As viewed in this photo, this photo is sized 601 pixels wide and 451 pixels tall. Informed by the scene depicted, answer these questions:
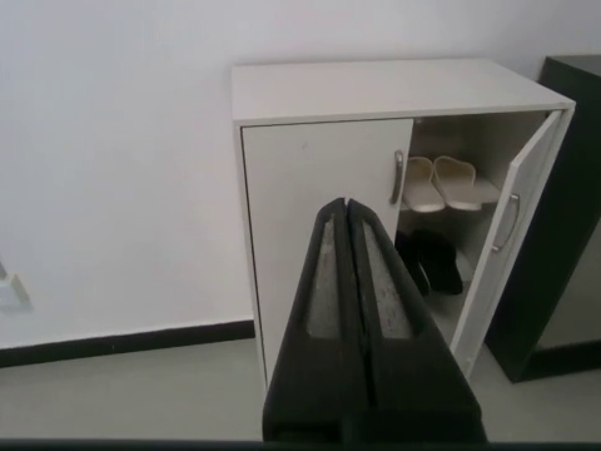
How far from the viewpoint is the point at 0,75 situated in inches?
26.98

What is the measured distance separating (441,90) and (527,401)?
0.838m

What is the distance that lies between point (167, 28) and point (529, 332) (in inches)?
37.82

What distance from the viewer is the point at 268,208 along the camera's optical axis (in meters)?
0.578

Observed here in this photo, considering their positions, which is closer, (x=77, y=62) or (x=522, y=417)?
(x=77, y=62)

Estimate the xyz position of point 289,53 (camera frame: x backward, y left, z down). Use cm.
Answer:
(-72.6, 1.8, -30.3)

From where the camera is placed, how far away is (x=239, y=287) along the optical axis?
1.014 metres

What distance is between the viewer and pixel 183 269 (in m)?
0.964

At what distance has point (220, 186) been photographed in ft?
2.800

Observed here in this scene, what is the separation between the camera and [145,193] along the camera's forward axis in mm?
839

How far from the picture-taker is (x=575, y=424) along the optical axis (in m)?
0.960

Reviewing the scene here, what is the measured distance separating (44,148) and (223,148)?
0.321 m

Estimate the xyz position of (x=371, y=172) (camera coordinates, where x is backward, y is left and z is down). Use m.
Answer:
(-0.578, -0.101, -0.075)

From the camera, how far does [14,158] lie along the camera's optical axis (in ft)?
2.501

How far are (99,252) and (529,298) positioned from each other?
3.136ft

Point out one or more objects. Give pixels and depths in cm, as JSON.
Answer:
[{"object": "cabinet", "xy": [327, 188], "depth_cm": 57.9}, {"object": "beige slippers", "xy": [450, 184], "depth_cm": 74.4}]

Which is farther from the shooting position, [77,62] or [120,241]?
[120,241]

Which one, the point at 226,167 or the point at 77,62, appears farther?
the point at 226,167
